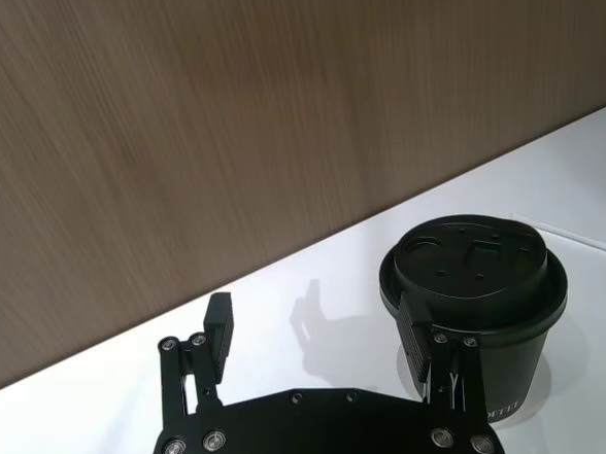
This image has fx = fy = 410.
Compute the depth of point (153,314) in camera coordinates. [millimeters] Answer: Roughly 388 millimeters.
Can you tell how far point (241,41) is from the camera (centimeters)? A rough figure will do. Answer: It's roughly 32 centimeters from the lens.
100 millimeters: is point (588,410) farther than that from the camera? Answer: yes
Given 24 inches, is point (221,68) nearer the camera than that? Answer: yes
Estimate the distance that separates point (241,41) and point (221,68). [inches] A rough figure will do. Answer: The distance is about 1 inch.
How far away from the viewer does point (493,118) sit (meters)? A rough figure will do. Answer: Roughly 0.49 meters.
